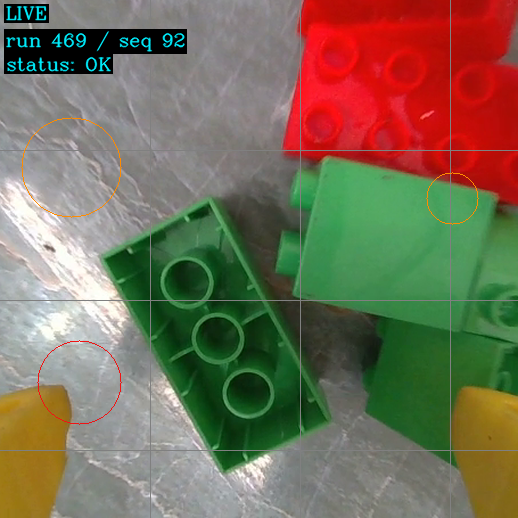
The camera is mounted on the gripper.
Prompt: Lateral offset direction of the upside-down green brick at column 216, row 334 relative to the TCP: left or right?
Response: left

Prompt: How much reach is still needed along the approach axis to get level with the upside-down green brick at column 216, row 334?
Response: ~2.9 cm

